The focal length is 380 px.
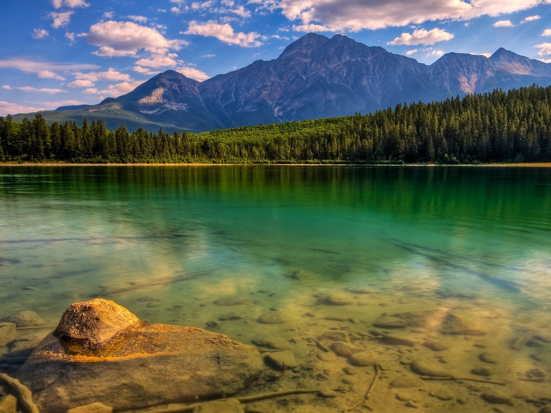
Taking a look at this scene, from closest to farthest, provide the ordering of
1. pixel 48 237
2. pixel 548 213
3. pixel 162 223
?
pixel 48 237 → pixel 162 223 → pixel 548 213

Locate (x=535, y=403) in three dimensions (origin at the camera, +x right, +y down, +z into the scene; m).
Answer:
(4.17, 3.17, 6.22)

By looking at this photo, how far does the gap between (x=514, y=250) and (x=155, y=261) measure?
1579cm

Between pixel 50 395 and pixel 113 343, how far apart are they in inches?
57.2

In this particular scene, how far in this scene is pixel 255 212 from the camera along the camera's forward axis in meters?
29.9

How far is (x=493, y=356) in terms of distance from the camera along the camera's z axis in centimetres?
771

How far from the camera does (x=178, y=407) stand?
228 inches

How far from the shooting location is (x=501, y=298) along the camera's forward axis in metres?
11.2

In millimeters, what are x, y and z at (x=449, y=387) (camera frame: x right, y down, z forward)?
(2961, 3097, 6570)

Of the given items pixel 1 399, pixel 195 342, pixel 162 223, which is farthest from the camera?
pixel 162 223

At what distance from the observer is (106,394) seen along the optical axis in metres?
5.94

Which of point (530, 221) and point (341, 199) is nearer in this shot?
point (530, 221)

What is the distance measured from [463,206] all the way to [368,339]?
29.3 m

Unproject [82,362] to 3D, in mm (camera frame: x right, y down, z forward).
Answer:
(-3370, 2721, 6595)

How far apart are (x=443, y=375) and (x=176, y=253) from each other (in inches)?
481

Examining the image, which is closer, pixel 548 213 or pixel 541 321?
pixel 541 321

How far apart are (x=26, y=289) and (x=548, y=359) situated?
1360 centimetres

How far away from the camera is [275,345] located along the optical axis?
8.02 metres

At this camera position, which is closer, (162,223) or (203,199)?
(162,223)

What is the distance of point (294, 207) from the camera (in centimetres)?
3279

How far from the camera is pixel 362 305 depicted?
10.5 meters

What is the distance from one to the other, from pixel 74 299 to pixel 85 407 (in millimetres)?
5931

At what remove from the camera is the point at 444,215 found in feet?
93.9
